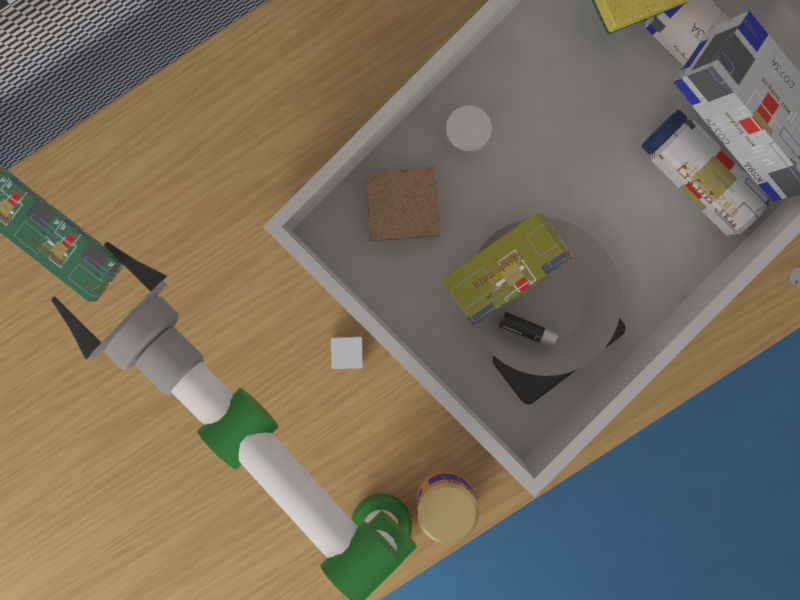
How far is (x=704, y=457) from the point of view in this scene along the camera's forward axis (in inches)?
106.74

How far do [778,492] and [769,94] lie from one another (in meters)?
1.07

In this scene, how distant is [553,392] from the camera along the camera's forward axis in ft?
6.37

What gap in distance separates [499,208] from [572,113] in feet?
0.45

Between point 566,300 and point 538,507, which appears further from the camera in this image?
point 538,507

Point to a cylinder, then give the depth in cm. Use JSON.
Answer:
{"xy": [468, 129], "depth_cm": 189.0}

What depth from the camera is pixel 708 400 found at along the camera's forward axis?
8.891 feet

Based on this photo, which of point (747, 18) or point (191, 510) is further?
point (191, 510)

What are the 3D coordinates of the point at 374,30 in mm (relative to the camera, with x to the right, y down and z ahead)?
(-29, -307, 1940)

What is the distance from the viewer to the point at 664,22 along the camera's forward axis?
1873 mm

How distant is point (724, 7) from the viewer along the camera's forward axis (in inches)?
76.24

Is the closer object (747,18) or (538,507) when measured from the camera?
(747,18)

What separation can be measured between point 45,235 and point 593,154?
649 millimetres

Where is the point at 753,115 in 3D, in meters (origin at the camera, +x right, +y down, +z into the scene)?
(0.370, -0.193, 1.778)

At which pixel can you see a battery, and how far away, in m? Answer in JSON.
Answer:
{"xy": [528, 329], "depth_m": 1.890}

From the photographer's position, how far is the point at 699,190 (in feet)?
6.18

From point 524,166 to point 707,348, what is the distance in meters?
0.29

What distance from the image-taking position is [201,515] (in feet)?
6.39

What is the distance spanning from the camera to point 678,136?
1874 mm
